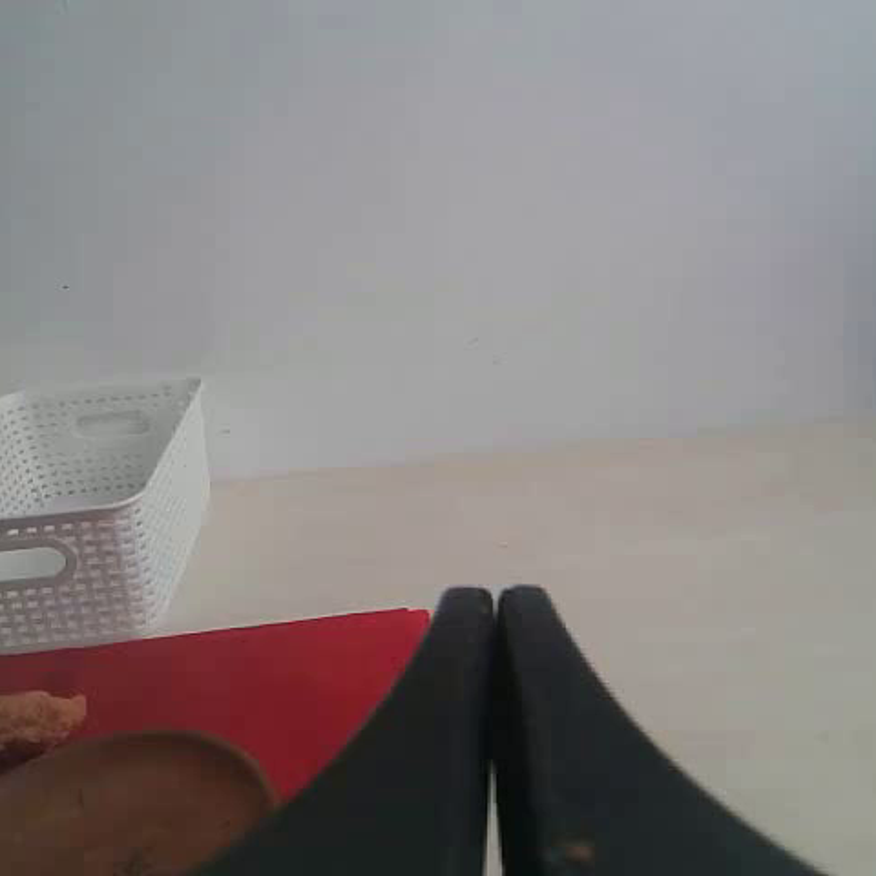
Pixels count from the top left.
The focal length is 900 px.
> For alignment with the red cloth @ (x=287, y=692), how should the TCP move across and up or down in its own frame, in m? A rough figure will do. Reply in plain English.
To center the red cloth @ (x=287, y=692) on the tool axis, the gripper moves 0.10 meters left and 0.22 meters down.
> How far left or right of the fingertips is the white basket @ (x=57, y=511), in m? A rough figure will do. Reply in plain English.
The lateral offset of the white basket @ (x=57, y=511) from the gripper fingertips is 0.22 meters left.
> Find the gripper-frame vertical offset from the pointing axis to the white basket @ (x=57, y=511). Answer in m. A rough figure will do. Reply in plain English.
The TCP, moving up or down in gripper coordinates to center on the white basket @ (x=57, y=511), needs to go 0.15 meters down.
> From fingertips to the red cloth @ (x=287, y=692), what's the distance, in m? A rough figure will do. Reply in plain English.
Measured from the fingertips, the red cloth @ (x=287, y=692) is 0.36 meters away.
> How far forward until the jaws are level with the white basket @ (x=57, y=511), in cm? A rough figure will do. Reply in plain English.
The white basket @ (x=57, y=511) lies ahead of the gripper tips, along the gripper axis, by 33 centimeters.
